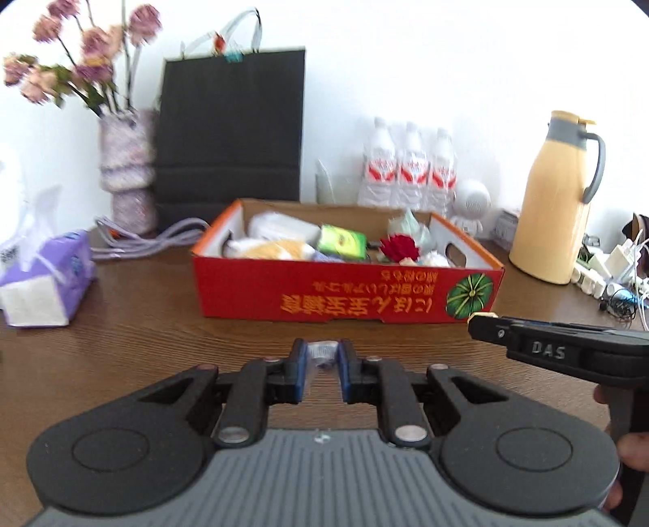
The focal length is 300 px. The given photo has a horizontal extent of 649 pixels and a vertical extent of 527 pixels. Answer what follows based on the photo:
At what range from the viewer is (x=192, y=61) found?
1.247 feet

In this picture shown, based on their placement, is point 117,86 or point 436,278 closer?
point 436,278

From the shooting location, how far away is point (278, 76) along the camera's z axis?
0.395 m

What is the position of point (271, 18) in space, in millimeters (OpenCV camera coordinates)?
(-99, -488, 426)

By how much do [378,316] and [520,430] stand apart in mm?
255

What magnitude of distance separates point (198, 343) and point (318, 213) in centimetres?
29.0

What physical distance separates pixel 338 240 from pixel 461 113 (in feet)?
1.316

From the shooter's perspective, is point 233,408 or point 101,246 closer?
point 233,408

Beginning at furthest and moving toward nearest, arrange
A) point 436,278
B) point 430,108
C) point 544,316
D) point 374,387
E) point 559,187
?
point 430,108 → point 559,187 → point 544,316 → point 436,278 → point 374,387

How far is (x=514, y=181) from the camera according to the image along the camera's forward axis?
58.2 centimetres

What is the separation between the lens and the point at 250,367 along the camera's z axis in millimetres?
92

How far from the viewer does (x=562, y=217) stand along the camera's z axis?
394 millimetres

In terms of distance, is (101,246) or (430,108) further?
(430,108)

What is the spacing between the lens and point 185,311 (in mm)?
305

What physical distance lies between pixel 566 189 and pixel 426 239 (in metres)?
0.276

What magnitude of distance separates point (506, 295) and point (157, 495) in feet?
1.509

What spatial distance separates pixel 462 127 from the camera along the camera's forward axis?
532 mm

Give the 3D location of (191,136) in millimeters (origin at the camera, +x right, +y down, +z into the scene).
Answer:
(-218, -223, 432)

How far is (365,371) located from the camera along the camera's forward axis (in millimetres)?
101

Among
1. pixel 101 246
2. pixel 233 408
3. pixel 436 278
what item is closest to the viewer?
pixel 233 408

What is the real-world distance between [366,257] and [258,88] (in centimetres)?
31.3

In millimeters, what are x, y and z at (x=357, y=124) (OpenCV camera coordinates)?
(66, -283, 531)

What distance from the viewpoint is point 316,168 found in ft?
1.862
